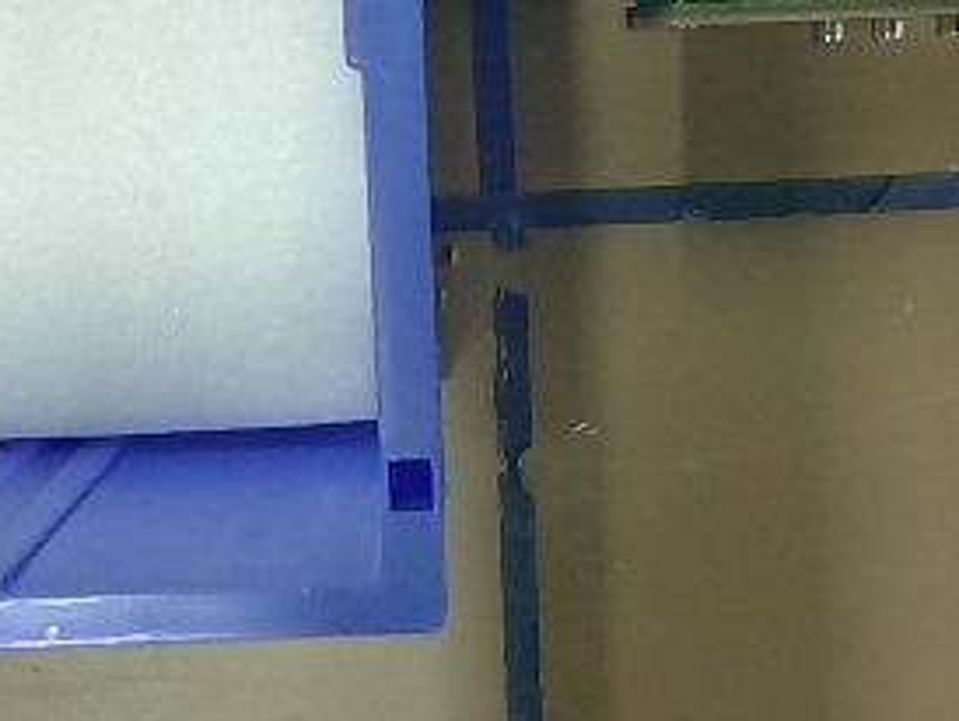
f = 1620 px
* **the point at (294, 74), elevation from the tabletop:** 3.2 cm
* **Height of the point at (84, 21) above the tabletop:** 3.2 cm
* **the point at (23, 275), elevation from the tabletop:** 3.5 cm
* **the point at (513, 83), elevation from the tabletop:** 0.0 cm
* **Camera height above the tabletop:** 43.7 cm
